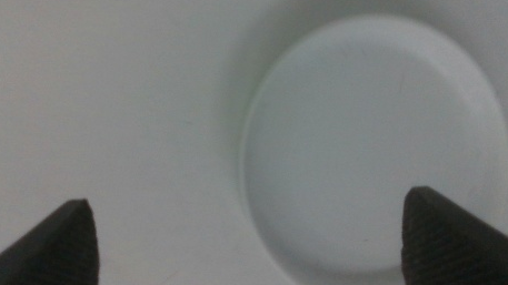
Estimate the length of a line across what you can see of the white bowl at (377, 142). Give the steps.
True size: about 19.3 cm
Opposite edges: (265, 243), (476, 65)
Apparent size = sqrt((476 - 265)^2 + (243 - 65)^2) = 276 px
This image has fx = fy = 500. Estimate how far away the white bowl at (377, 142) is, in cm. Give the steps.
Depth = focal length * true size / apparent size = 500 * 19.3 / 276 = 35.0 cm
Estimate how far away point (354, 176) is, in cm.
33.9
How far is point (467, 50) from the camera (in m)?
0.363
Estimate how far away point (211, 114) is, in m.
0.326
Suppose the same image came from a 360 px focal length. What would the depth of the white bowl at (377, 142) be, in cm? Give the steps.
Depth = focal length * true size / apparent size = 360 * 19.3 / 276 = 25.2 cm
